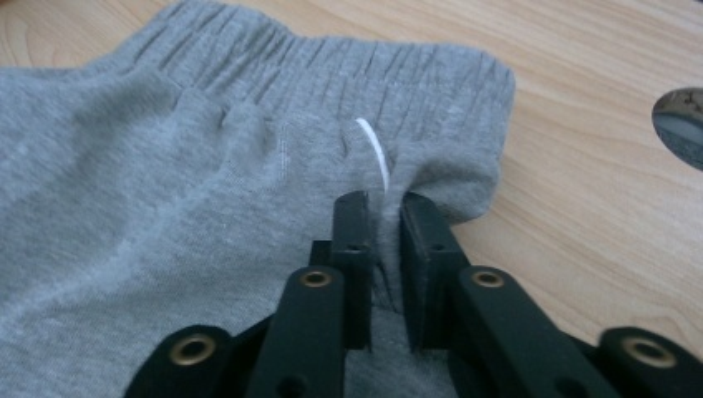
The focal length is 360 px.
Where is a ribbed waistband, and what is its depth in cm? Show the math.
Location: (226, 52)
Edge pixels: (118, 48), (506, 118)
Apparent size = sqrt((506 - 118)**2 + (118 - 48)**2) = 394 px
Physical size ~ 13.8 cm
Depth = focal length * physical size / apparent size = 360 * 13.8 / 394 = 12.6 cm
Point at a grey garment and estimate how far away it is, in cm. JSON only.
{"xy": [186, 148], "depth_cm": 11.6}
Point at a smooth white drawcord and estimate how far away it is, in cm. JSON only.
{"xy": [362, 121], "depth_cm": 11.5}
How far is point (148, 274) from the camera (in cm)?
9.3
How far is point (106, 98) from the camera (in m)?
0.11
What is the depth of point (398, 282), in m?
0.09
